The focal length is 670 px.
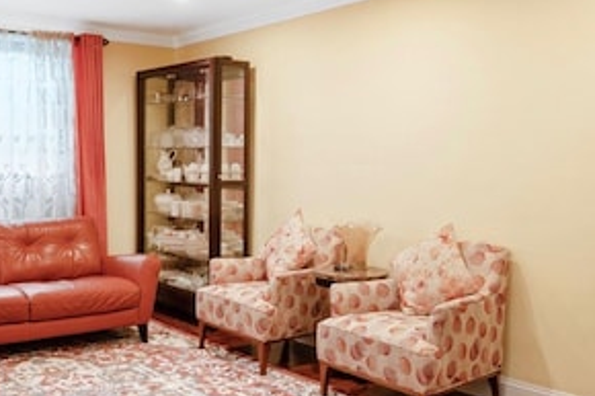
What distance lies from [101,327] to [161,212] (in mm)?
1642

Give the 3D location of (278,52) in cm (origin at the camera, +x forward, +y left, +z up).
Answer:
(548, 18, 119)

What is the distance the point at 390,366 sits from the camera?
3614 mm

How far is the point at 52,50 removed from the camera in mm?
5601

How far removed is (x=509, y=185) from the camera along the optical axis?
4049 mm

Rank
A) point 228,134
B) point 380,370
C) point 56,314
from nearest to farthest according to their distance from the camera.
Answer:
1. point 380,370
2. point 56,314
3. point 228,134

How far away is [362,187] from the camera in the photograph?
191 inches

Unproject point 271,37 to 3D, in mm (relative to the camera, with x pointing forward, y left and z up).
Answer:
(5526, 227, 1323)

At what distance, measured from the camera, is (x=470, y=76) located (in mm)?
4209

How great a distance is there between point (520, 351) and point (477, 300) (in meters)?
0.53

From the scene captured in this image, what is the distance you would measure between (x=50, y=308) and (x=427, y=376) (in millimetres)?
2573

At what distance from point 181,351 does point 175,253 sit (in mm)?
1489

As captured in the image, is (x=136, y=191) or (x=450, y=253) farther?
(x=136, y=191)

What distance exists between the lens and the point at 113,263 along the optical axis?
5.20 metres

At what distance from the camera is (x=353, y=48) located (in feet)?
16.0

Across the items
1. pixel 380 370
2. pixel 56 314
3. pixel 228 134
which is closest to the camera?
pixel 380 370

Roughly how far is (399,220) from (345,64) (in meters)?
1.20

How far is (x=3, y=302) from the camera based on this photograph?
4.34m

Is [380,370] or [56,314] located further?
[56,314]

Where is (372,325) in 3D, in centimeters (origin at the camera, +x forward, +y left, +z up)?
(382, -39, -70)

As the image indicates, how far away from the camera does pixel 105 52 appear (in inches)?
237

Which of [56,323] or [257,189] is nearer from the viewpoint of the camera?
[56,323]

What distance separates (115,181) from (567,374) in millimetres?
4027
